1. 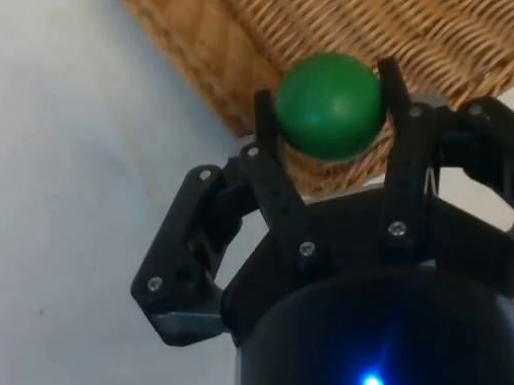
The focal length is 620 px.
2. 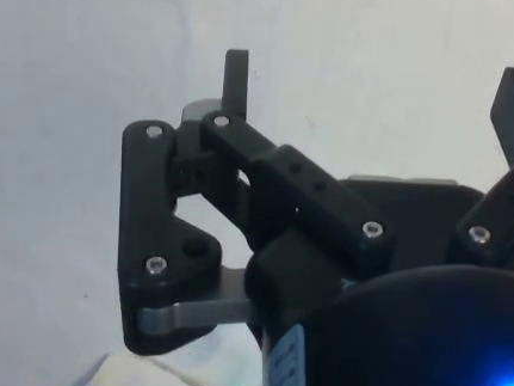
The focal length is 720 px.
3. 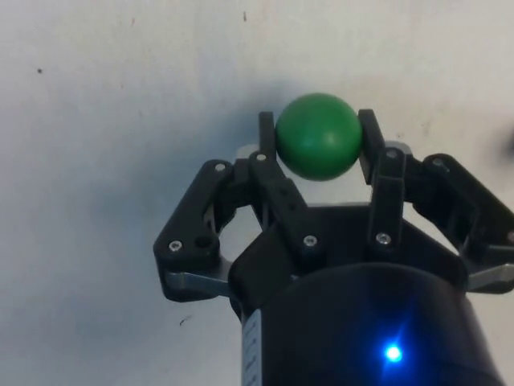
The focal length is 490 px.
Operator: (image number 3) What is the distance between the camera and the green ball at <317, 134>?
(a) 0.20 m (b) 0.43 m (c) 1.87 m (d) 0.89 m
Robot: (a) 0.20 m
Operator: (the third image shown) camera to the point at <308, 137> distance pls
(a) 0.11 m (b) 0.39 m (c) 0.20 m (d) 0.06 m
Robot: (c) 0.20 m
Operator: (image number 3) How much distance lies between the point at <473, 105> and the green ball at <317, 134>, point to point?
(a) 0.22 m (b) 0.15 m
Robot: (b) 0.15 m
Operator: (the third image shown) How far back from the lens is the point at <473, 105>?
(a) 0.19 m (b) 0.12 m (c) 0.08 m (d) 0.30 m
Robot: (d) 0.30 m
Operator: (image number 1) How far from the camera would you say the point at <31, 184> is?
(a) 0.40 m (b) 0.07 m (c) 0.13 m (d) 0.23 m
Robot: (a) 0.40 m
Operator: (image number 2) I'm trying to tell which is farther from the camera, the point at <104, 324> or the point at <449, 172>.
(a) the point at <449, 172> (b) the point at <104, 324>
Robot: (b) the point at <104, 324>
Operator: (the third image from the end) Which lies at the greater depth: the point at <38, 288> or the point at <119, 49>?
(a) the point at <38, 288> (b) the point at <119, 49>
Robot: (a) the point at <38, 288>
